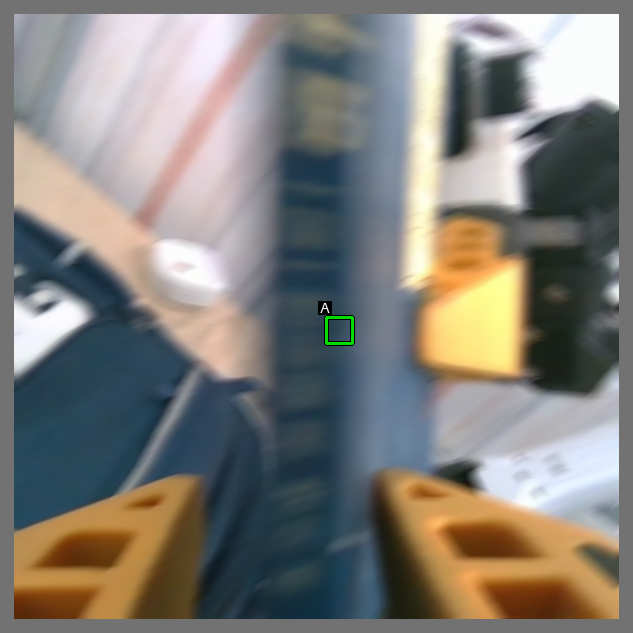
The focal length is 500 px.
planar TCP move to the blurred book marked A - 0.9 centimetres to the right, 3.2 centimetres up
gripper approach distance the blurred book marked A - 0.7 centimetres
